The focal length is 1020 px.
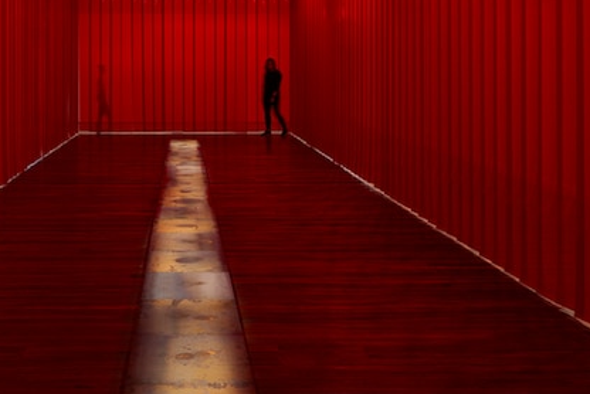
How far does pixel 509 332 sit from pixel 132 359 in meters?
1.99

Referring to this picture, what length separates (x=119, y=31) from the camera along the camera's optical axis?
18.8 m

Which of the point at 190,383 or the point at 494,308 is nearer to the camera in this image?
the point at 190,383

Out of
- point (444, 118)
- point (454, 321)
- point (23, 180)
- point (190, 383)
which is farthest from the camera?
point (23, 180)

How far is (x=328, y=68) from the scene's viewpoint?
14.0 meters

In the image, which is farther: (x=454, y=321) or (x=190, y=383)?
(x=454, y=321)

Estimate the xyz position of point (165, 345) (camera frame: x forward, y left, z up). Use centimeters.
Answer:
(372, 47, -54)

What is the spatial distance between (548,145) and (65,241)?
131 inches

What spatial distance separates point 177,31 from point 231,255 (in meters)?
13.0

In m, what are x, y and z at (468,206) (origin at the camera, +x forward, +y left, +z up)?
(7.17, -1.18, -0.06)

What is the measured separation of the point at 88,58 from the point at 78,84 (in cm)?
51

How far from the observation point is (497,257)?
651cm

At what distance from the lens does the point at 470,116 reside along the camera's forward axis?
7.12 metres

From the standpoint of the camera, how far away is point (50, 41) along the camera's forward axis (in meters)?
14.6

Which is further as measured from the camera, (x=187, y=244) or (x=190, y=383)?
(x=187, y=244)

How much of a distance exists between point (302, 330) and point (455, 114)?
3.23m

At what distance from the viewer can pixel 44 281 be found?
5.71 meters

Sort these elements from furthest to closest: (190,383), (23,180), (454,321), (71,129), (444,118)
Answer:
(71,129)
(23,180)
(444,118)
(454,321)
(190,383)

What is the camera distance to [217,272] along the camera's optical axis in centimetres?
504

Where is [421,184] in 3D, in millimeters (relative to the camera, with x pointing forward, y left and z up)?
(8572, -1032, 99)

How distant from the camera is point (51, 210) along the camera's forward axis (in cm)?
872

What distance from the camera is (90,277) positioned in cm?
585

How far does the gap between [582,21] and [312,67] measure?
10.9 metres
